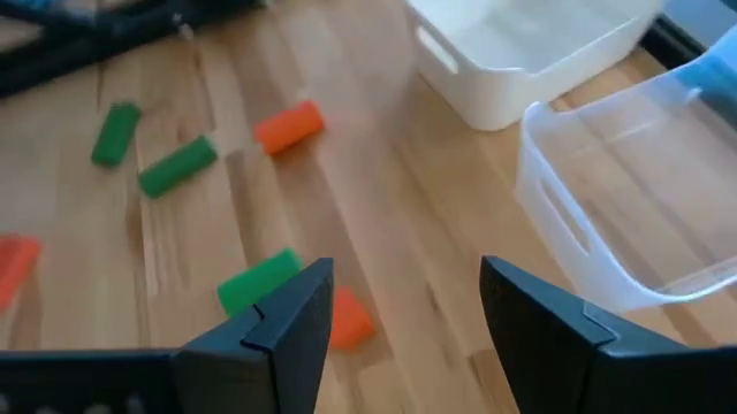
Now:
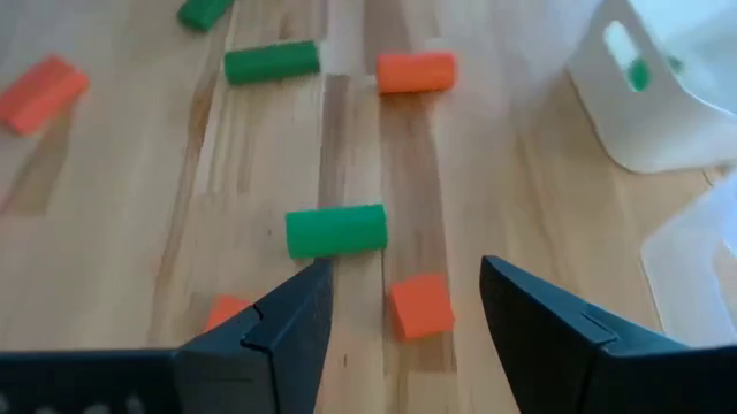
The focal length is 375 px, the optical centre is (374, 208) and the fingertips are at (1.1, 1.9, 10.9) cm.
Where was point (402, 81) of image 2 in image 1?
[280, 140]
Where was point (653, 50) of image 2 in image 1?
[445, 42]
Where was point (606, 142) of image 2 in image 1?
[463, 116]
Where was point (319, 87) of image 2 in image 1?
[222, 170]
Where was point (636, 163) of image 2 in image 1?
[491, 125]
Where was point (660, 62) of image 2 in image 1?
[454, 49]
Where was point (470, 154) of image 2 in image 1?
[357, 175]
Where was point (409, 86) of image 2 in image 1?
[285, 142]
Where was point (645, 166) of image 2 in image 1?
[498, 124]
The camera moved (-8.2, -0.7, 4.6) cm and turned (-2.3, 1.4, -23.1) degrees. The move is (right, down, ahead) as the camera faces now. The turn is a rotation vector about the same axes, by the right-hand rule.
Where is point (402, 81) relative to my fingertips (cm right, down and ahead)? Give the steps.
Match in image 1: (280, 140)
Lens distortion: small
With the camera's turn undone = (280, 140) rotated by (2.3, -1.4, 23.1) degrees = (307, 90)
Parallax in x = 307 - 402 = -95 px
Pixels from centre = 307 - 374 = -67 px
Depth = (focal length * move right - pixels from centre * move ahead) / parallax = (375 * (-8.2) - (-67) * 4.6) / (-95) = (-3075 - (-308.2)) / (-95) = -2766.8 / (-95) = 29.1 cm
Right of the camera = (x - centre x) * depth / focal length = (402 - 374) * 29.1 / 375 = 2.2 cm
Down from the camera = (y - centre y) * depth / focal length = (81 - 208) * 29.1 / 375 = -9.9 cm
Offset = (right, down, depth) - fingertips = (2.2, -9.9, 29.1) - (1.1, 1.9, 10.9) = (1.1, -11.8, 18.2) cm
Is that point where the fingertips would close? no
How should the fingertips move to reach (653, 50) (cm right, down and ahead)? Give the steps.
Match in image 1: (445, 42)
Lens distortion: small
With the camera's turn undone = (445, 42) rotated by (2.3, -1.4, 23.1) degrees = (500, 65)
Parallax in x = 500 - 653 = -153 px
Pixels from centre = 500 - 374 = 126 px
Depth = (focal length * move right - pixels from centre * move ahead) / parallax = (375 * (-8.2) - 126 * 4.6) / (-153) = (-3075 - 579.6) / (-153) = -3654.6 / (-153) = 23.9 cm
Right of the camera ≈ 18.1 cm
Down from the camera ≈ -10.3 cm
Offset = (right, down, depth) - fingertips = (18.1, -10.3, 23.9) - (1.1, 1.9, 10.9) = (17.0, -12.2, 13.0) cm
Is that point where the fingertips would close? no
